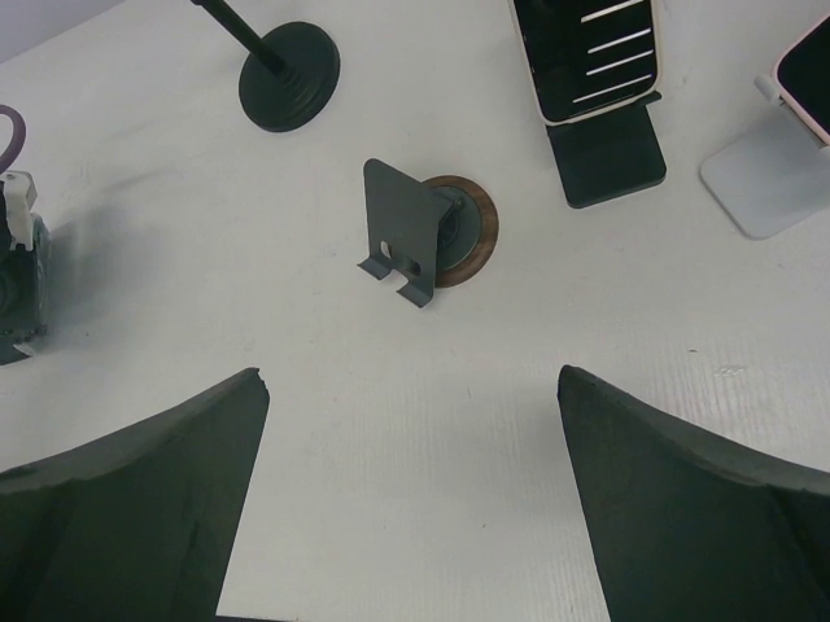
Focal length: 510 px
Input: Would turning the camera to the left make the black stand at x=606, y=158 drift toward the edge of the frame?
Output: Yes.
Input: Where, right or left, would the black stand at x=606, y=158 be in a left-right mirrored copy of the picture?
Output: Left.
